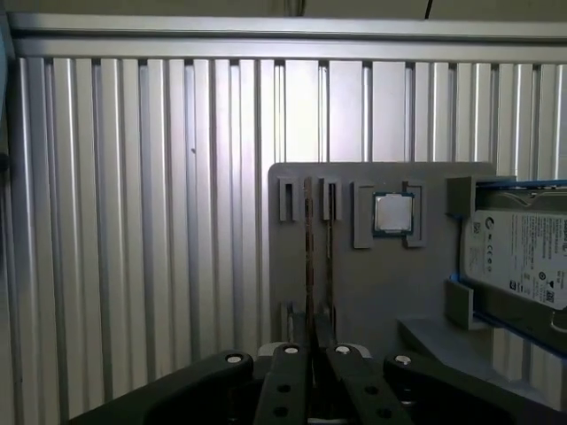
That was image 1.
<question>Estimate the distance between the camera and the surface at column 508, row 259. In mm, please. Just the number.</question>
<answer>248</answer>
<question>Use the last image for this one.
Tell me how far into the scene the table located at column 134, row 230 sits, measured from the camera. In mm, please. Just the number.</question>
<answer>308</answer>
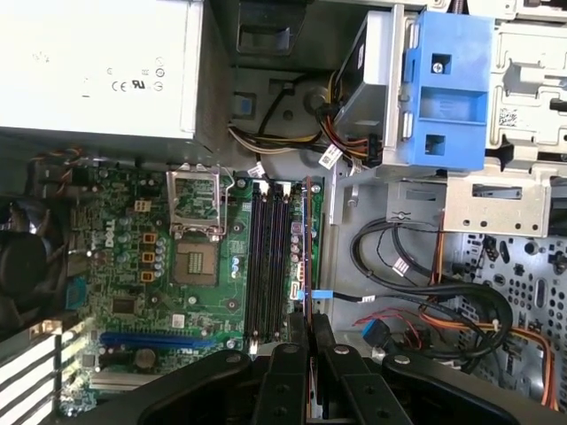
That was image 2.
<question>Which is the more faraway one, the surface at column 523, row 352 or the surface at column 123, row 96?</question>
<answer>surface at column 523, row 352</answer>
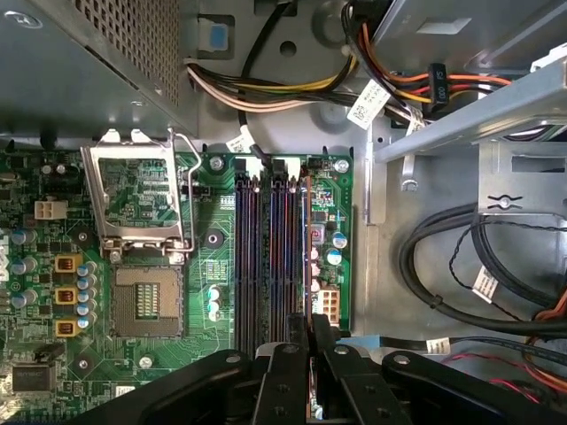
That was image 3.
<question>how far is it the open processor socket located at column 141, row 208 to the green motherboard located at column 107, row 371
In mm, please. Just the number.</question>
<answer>98</answer>
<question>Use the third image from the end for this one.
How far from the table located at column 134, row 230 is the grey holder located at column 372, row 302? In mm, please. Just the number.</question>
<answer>221</answer>
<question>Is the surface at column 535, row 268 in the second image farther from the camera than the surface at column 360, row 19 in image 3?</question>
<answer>Yes.</answer>
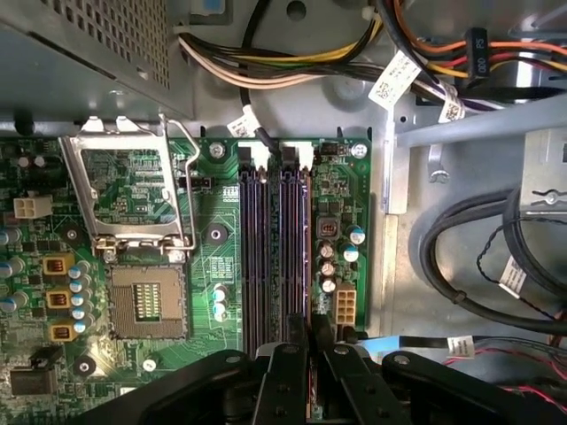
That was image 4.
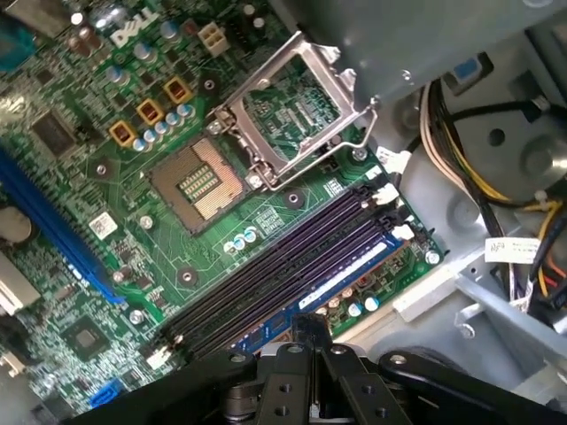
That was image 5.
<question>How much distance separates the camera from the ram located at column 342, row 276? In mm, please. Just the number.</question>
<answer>177</answer>
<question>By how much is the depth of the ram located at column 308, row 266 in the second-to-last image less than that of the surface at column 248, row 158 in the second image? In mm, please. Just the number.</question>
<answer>172</answer>
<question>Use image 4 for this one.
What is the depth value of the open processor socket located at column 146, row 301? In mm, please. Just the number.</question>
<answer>187</answer>
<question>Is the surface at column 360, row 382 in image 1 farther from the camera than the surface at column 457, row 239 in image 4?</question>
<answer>No.</answer>
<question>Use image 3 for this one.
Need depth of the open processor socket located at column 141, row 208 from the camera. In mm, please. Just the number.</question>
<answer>200</answer>
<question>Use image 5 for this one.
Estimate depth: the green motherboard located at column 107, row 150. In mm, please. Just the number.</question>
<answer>188</answer>
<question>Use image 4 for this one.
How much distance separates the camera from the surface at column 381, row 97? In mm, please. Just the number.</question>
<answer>153</answer>
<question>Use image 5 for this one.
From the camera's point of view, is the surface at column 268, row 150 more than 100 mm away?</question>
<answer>Yes.</answer>
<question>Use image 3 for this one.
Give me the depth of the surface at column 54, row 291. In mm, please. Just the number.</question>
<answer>200</answer>
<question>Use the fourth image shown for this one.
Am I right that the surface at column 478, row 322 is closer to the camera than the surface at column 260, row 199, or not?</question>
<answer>No.</answer>
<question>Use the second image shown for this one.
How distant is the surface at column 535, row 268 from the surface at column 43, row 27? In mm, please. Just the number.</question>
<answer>358</answer>
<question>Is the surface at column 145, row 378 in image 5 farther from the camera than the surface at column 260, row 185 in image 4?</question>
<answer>Yes.</answer>
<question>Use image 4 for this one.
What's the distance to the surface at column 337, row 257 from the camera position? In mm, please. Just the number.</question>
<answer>185</answer>
